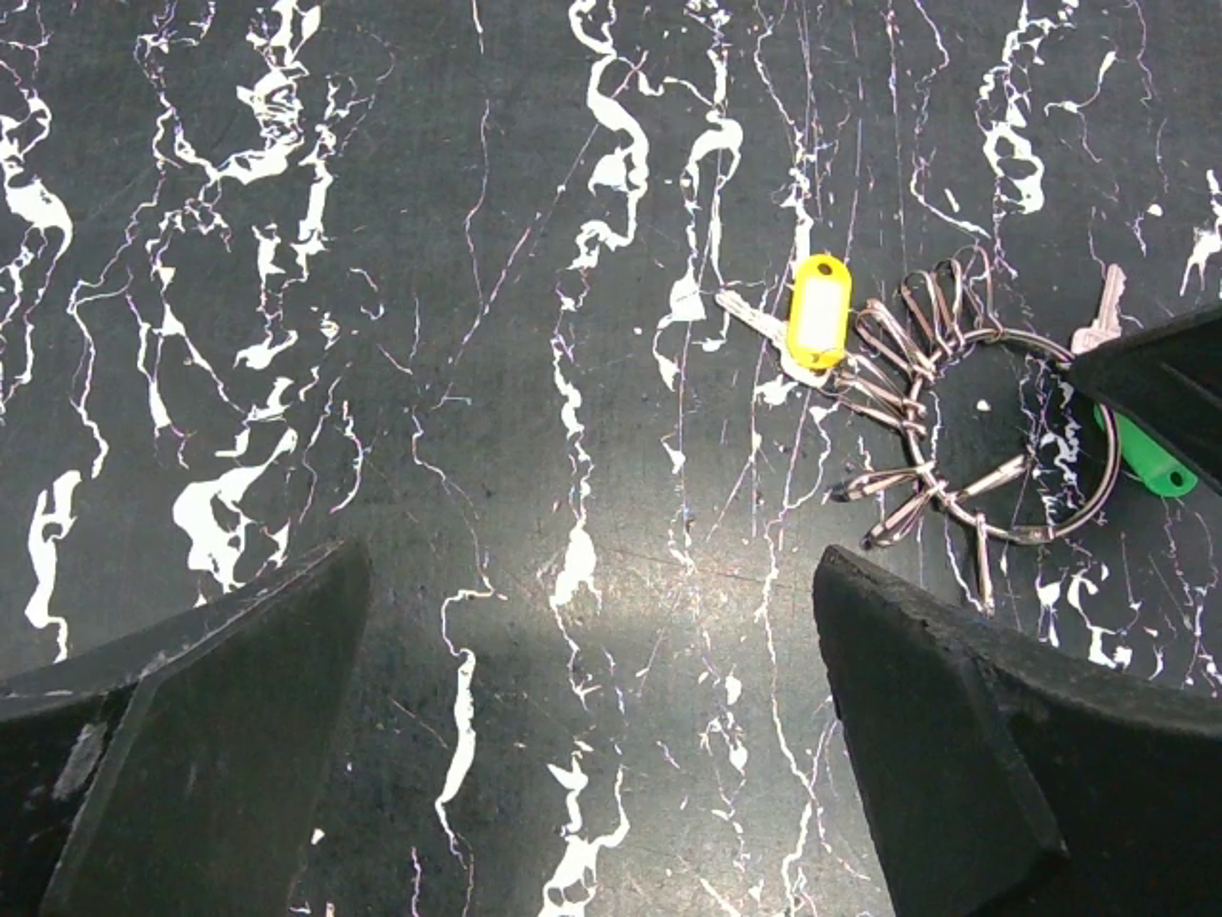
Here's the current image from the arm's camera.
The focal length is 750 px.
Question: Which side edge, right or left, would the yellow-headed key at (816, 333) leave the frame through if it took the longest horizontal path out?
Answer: left

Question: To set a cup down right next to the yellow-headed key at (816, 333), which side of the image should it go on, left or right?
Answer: right

